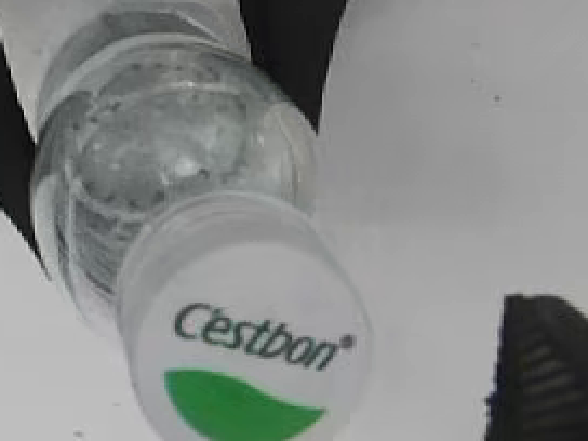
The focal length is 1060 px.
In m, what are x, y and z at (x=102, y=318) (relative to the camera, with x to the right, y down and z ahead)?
(-0.032, 0.016, 0.177)

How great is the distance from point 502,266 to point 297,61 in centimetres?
13.9

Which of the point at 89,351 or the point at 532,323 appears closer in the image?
the point at 532,323

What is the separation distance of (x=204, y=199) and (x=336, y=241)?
17.5 centimetres

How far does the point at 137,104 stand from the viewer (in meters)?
0.18

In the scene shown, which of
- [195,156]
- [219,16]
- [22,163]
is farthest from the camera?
[219,16]

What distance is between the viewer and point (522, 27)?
319 mm

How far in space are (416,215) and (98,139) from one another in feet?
0.53

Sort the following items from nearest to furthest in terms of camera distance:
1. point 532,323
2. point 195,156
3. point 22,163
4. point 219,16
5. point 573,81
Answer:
1. point 532,323
2. point 195,156
3. point 22,163
4. point 219,16
5. point 573,81

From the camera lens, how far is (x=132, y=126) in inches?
7.09

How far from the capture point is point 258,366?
0.440 feet

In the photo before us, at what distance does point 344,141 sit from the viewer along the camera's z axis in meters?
0.32

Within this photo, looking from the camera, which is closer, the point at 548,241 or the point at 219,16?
the point at 219,16

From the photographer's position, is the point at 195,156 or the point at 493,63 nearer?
the point at 195,156

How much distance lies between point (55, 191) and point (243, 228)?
0.06 meters

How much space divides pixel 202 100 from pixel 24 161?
0.168ft

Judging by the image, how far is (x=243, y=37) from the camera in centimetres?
29.3

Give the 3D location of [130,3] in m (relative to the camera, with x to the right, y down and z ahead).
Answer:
(-0.045, -0.060, 0.290)

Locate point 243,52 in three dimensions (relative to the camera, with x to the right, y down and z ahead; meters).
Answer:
(-0.014, -0.046, 0.289)

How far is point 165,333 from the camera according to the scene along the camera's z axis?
13.1 centimetres

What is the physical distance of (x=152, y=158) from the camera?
17.6cm

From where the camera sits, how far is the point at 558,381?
0.10 m

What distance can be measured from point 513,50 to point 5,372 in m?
0.18
